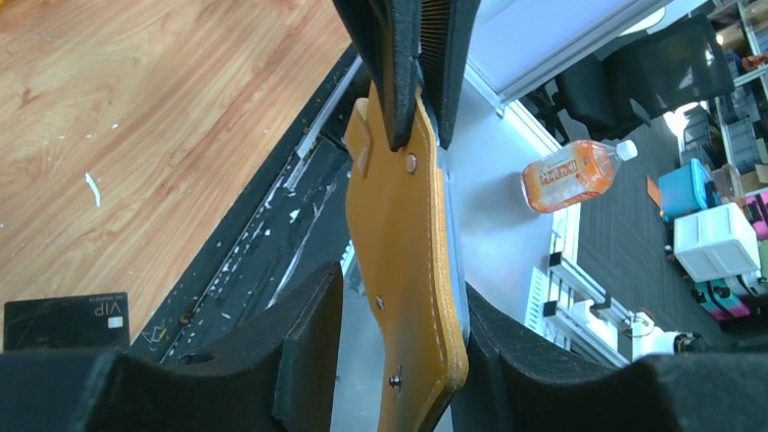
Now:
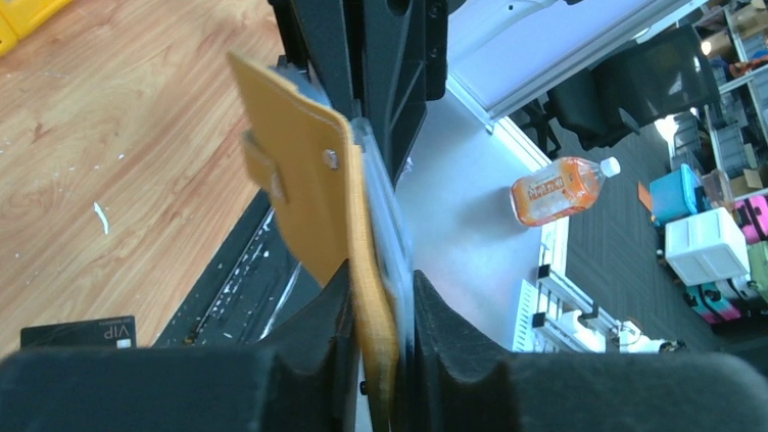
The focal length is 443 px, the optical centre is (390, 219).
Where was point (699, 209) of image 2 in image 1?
[709, 205]
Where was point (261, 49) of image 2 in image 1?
[264, 21]
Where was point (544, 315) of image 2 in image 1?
[556, 303]
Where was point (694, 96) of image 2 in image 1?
[706, 90]
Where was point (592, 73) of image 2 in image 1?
[603, 64]
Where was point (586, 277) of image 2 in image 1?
[594, 270]
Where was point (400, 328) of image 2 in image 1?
moved
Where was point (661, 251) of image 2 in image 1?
[669, 247]
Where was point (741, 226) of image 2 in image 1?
[752, 222]
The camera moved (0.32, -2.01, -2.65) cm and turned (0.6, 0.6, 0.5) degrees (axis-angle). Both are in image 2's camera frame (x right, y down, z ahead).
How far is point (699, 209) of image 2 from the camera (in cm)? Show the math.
Same point in image 1: (709, 205)
Lens distortion: small
With the camera's turn undone = (709, 205) rotated by (-0.6, -0.6, -0.5) degrees = (702, 207)
Shift in x = 702 - 699 = 3 px, too small to triangulate
Estimated depth: about 366.2 cm
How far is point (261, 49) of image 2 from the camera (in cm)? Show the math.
Same point in image 1: (264, 21)
Lens distortion: small
With the camera's turn undone = (264, 21) rotated by (-0.6, -0.6, -0.5) degrees = (258, 27)
Shift in y = 27 - 49 = -22 px
Pixels from centre = 27 - 219 = -192 px
Depth = (focal length * move down - pixels from centre * move ahead) / shift = (443 * (-2.01) - (-192) * (-2.65)) / (-22) = (-890.43 - 508.8) / (-22) = -1399.23 / (-22) = 63.6 cm
